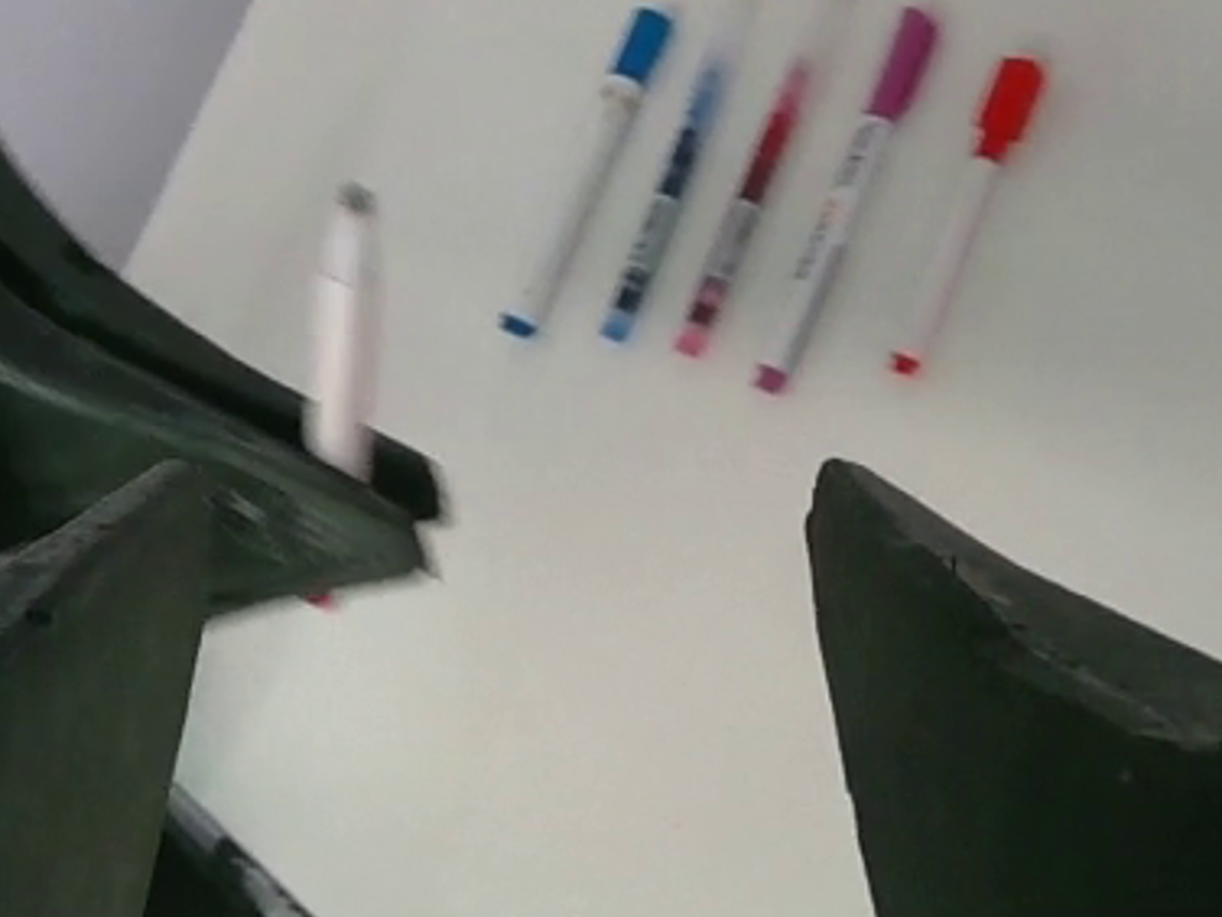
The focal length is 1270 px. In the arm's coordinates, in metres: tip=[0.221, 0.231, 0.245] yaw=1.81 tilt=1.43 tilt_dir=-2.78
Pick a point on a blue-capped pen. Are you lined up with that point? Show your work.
Blue-capped pen: at (726, 50)
Going straight down, the gripper lands at: (1146, 744)
Gap right in the picture ≈ -0.098 m
Gap up in the picture ≈ 0.275 m
Picture right, in the arm's axes = (cos(yaw), sin(yaw)) = (cos(1.81), sin(1.81)) = (-0.237, 0.972)
Picture up, in the arm's axes = (-sin(yaw), cos(yaw)) = (-0.972, -0.237)
Move = gap right × picture right + gap up × picture up = -0.098 × (-0.237, 0.972) + 0.275 × (-0.972, -0.237) = (-0.244, -0.160) m
Goal = tip + move = (0.221, 0.231) + (-0.244, -0.160) = (-0.023, 0.071) m
Length of the move = √((-0.244)² + (-0.160)²) = 0.292 m
Lined up (within 0.02 m)? 0.292 ≥ 0.02, so no
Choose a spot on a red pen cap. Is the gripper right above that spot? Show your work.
Red pen cap: at (1015, 92)
Going straight down, the gripper lands at: (1146, 744)
Gap right in the picture ≈ 0.007 m (as if seen from straight overhead; perspective puts the point's pixel left of the landing spot)
Gap up in the picture ≈ 0.196 m
Picture right, in the arm's axes = (cos(yaw), sin(yaw)) = (cos(1.81), sin(1.81)) = (-0.237, 0.972)
Picture up, in the arm's axes = (-sin(yaw), cos(yaw)) = (-0.972, -0.237)
Move = gap right × picture right + gap up × picture up = 0.007 × (-0.237, 0.972) + 0.196 × (-0.972, -0.237) = (-0.192, -0.040) m
Goal = tip + move = (0.221, 0.231) + (-0.192, -0.040) = (0.029, 0.191) m
Length of the move = √((-0.192)² + (-0.040)²) = 0.196 m
Lined up (within 0.02 m)? 0.196 ≥ 0.02, so no
